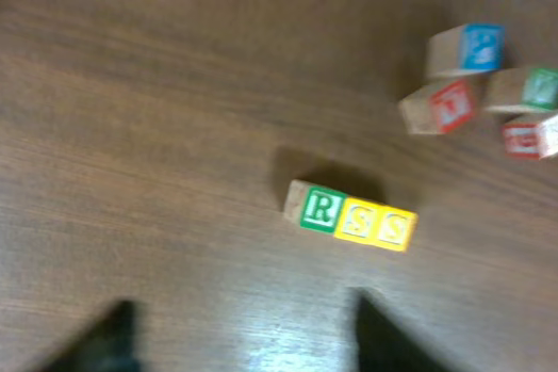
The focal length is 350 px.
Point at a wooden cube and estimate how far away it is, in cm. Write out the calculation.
Pixel: (464, 48)
Edge pixels: (462, 25), (466, 73)
Span in pixels = √((466 - 462)² + (73 - 25)²) = 48 px
Real span ≈ 3.4 cm
Depth = focal length · real span / span in pixels = 350 · 3.4 / 48 = 24.8 cm
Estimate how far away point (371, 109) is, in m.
0.269
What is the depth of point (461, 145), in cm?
29.2
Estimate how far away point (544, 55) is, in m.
0.295
